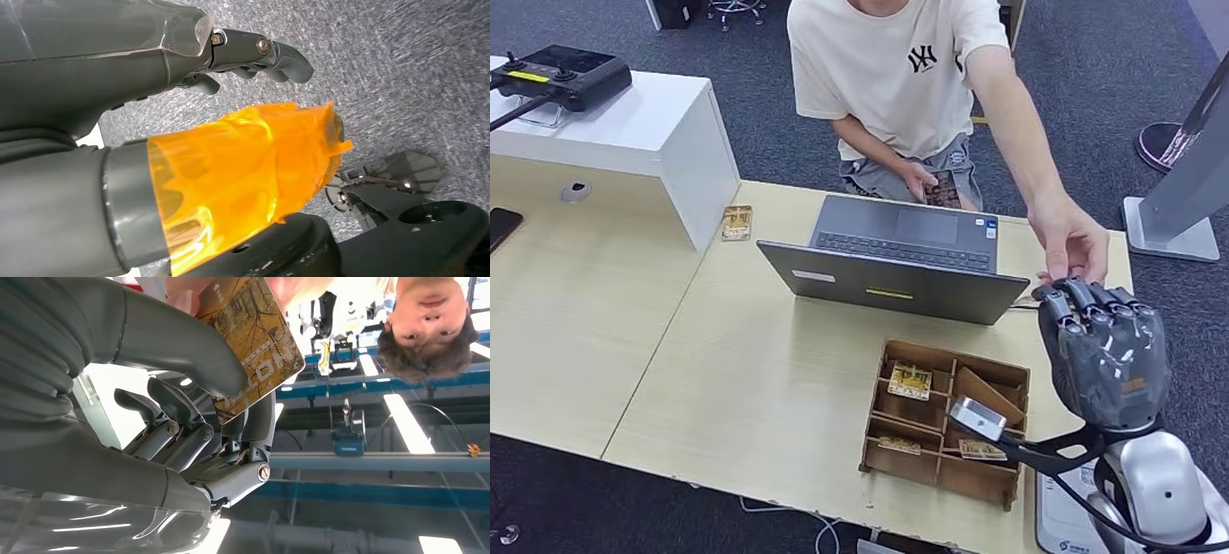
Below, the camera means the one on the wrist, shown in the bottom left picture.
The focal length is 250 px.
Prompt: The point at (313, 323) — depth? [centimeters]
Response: 198.2 cm

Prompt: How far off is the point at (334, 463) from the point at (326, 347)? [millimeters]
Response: 1158 mm

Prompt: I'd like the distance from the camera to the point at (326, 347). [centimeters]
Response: 205.3 cm

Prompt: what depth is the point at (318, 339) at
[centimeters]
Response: 206.7 cm

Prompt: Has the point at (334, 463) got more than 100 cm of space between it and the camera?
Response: Yes

